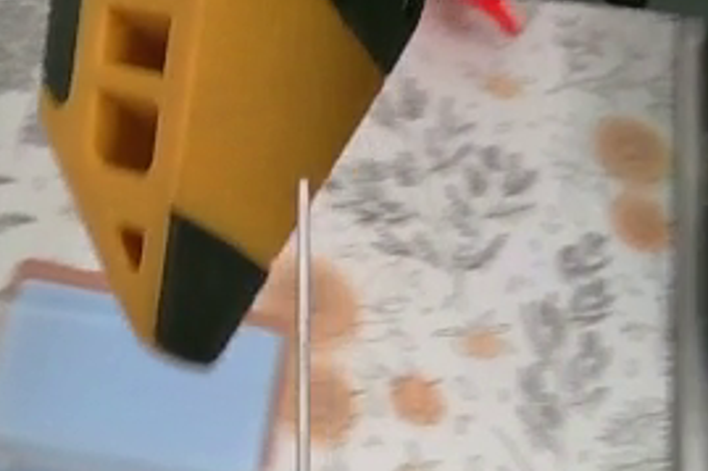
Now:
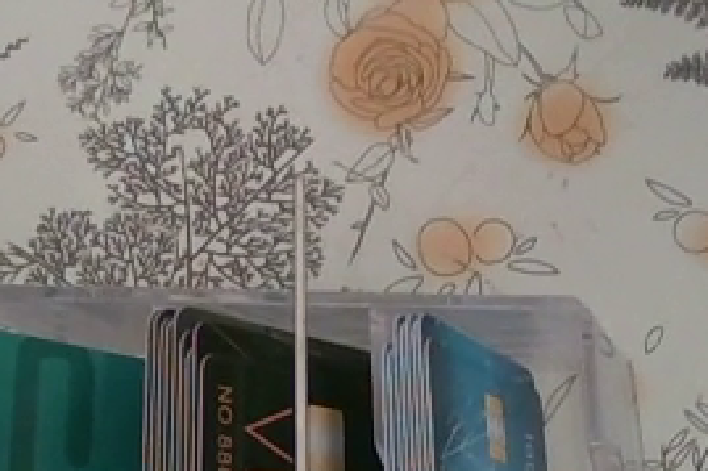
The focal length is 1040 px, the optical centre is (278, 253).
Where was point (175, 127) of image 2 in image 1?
out of view
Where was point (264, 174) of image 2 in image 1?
out of view
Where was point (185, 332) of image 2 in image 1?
out of view
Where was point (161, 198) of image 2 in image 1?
out of view
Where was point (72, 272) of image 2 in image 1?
out of view
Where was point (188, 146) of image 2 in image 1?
out of view
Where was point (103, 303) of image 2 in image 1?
out of view
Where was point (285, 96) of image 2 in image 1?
out of view
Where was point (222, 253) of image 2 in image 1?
out of view
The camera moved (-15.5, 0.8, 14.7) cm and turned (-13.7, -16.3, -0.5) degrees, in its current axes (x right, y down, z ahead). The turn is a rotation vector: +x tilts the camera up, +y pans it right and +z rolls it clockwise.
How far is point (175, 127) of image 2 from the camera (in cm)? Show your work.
Same point in image 1: out of view, so can't triangulate
Depth ≈ 22.9 cm
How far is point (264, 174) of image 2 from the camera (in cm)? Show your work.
Same point in image 1: out of view, so can't triangulate
Depth ≈ 22.4 cm
